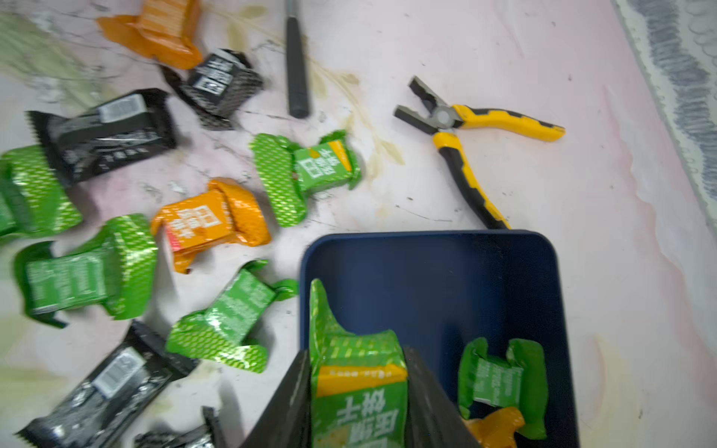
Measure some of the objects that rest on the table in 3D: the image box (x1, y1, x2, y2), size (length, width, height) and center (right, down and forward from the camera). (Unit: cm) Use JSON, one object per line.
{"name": "yellow black pliers", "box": [394, 77, 565, 229], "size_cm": [14.3, 12.6, 1.8], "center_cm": [11.2, -8.5, 24.1]}

